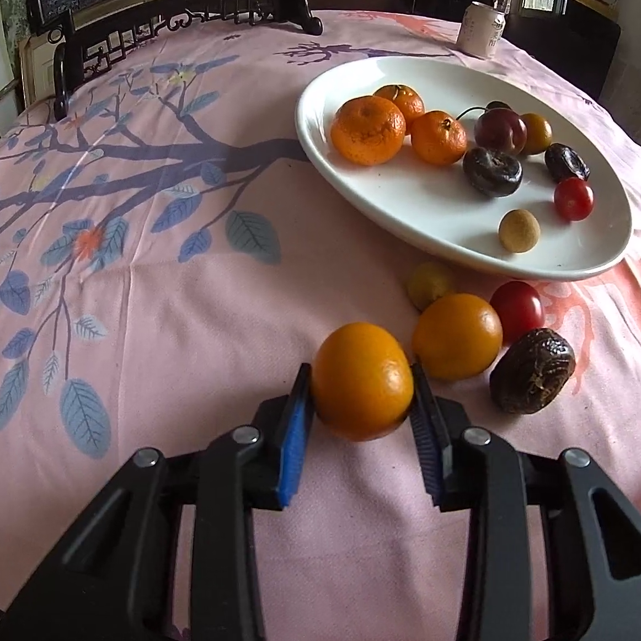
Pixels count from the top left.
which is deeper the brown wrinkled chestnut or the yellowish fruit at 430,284 the yellowish fruit
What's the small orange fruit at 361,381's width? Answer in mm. 32 mm
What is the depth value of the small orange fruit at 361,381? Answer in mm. 95 mm
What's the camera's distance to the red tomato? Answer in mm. 142 mm
